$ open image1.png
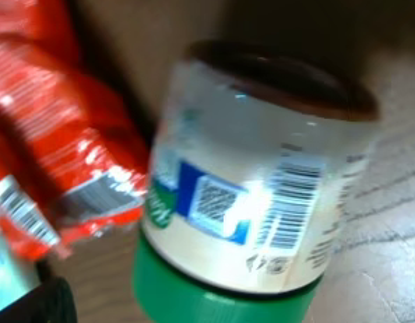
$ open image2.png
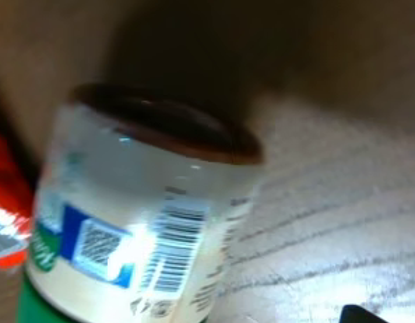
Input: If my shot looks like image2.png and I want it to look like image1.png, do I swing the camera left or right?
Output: left
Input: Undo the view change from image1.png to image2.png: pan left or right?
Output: left
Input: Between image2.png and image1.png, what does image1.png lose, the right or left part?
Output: right
